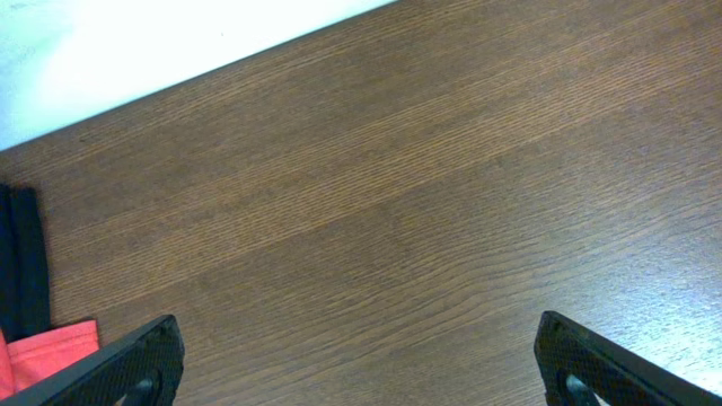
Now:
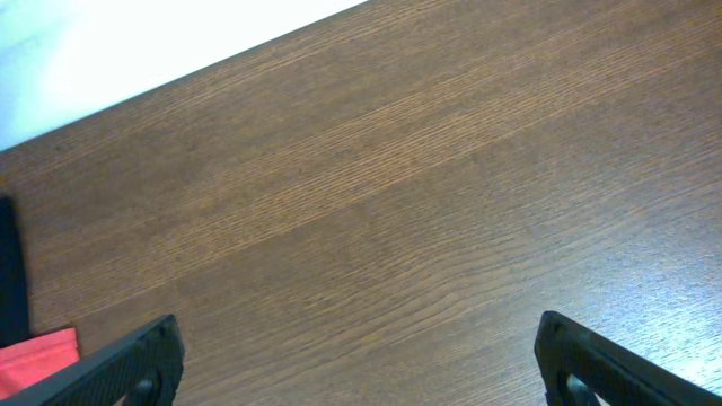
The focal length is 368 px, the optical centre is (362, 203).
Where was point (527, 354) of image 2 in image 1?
hidden
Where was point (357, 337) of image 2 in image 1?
[378, 337]
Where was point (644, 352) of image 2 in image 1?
[666, 361]
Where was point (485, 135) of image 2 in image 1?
[511, 139]
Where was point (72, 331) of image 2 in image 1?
[93, 323]
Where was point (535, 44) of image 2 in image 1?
[562, 49]
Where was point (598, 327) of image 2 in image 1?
[620, 334]
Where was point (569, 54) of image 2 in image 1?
[596, 60]
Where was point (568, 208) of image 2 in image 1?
[592, 213]
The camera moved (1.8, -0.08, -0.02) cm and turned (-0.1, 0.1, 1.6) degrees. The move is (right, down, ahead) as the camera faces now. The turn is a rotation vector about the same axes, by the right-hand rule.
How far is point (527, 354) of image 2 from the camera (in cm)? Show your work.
Match in image 1: hidden, so can't triangulate
Depth ≈ 26.1 cm
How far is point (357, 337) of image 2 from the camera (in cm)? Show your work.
Match in image 1: (378, 337)
Lens distortion: small
Corrected for the turn = (378, 337) rotated by (0.1, -0.1, -1.6) degrees = (381, 336)
Shift in x = 381 − 357 = 24 px
Pixels from centre = 381 − 362 = 19 px
Depth = (focal length × move right − pixels from centre × move ahead) / shift = (368 × 1.8 − 19 × (-0.02)) / 24 = (662.4 − (-0.38)) / 24 = 662.78 / 24 = 27.6 cm
